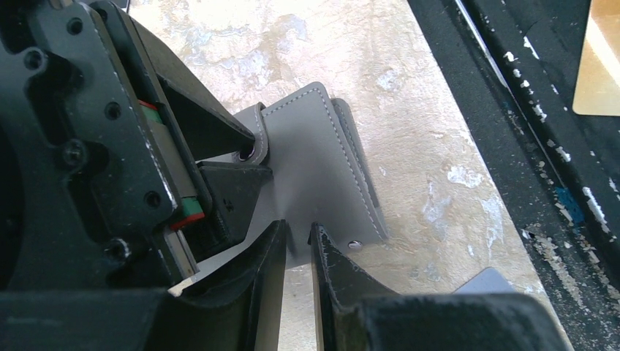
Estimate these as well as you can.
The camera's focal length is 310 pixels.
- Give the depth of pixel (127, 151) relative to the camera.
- 6.9 cm
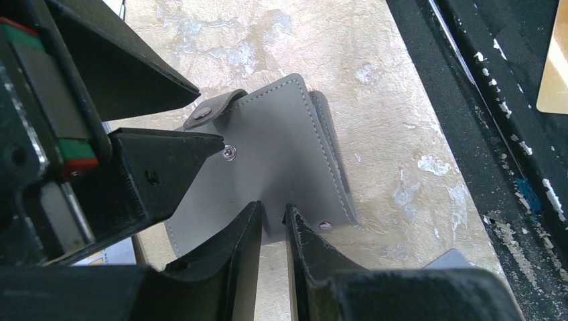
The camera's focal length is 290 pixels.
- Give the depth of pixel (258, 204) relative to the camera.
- 13.9 cm
